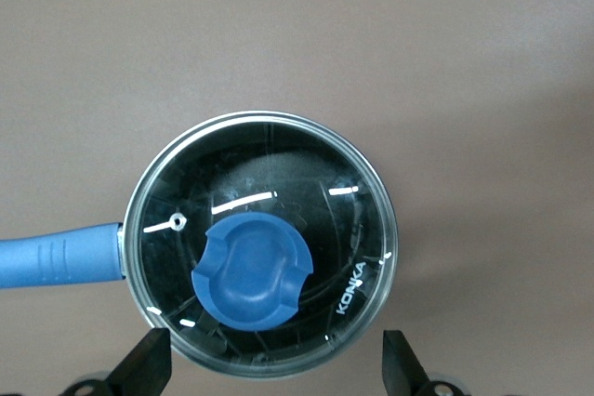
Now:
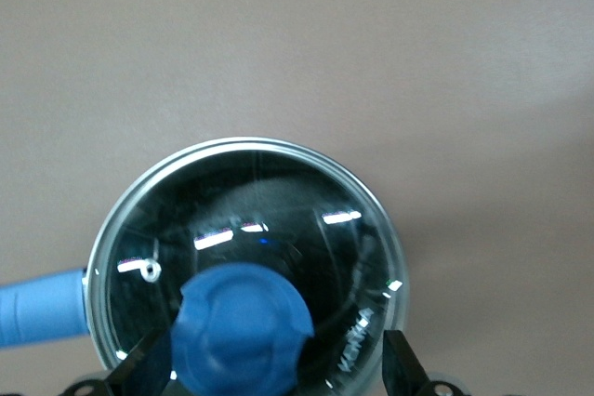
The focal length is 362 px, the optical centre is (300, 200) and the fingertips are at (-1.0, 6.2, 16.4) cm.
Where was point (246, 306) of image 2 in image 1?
[257, 248]
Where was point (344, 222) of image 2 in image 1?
[346, 194]
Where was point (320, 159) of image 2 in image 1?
[325, 132]
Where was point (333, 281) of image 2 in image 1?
[334, 247]
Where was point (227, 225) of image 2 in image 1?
[242, 191]
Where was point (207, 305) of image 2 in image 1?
[226, 246]
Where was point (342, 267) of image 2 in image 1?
[343, 235]
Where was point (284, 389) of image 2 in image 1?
[286, 317]
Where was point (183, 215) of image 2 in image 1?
[206, 176]
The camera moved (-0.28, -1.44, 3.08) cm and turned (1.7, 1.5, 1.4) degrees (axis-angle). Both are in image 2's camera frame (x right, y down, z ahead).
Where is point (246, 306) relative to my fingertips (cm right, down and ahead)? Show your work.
In image 1: (257, 248)
Lens distortion: small
Corrected for the turn = (257, 248) rotated by (-1.7, -1.5, -1.4) degrees = (248, 260)
Disparity in y = 260 - 306 = -46 px
Pixels from centre = 260 - 200 = 60 px
Depth = (focal length × move down - pixels from centre × move ahead) / disparity = (362 × (-1.44) - 60 × 3.08) / (-46) = (-521.28 - 184.8) / (-46) = -706.08 / (-46) = 15.3 cm
Right of the camera = (x - centre x) × depth / focal length = (246 - 300) × 15.3 / 362 = -2.3 cm
Down from the camera = (y - centre y) × depth / focal length = (306 - 200) × 15.3 / 362 = 4.5 cm
From the fingertips = (right, down, depth) - fingertips = (-2.3, 4.5, 15.3) - (-1.0, 6.2, 16.4) = (-1.3, -1.7, -1.1) cm
Would closing now pinch that exact spot? no
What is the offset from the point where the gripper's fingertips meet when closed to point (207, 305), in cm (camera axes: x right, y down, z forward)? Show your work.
In image 1: (226, 246)
Lens distortion: small
Corrected for the turn = (226, 246) rotated by (-1.7, -1.5, -1.4) degrees = (217, 259)
Disparity in y = 259 - 305 = -46 px
Pixels from centre = 259 - 200 = 59 px
Depth = (focal length × move down - pixels from centre × move ahead) / disparity = (362 × (-1.44) - 59 × 3.08) / (-46) = (-521.28 - 181.72) / (-46) = -703 / (-46) = 15.3 cm
Right of the camera = (x - centre x) × depth / focal length = (207 - 300) × 15.3 / 362 = -3.9 cm
Down from the camera = (y - centre y) × depth / focal length = (305 - 200) × 15.3 / 362 = 4.4 cm
From the fingertips = (right, down, depth) - fingertips = (-3.9, 4.4, 15.3) - (-1.0, 6.2, 16.4) = (-2.9, -1.8, -1.1) cm
Would closing now pinch that exact spot? no
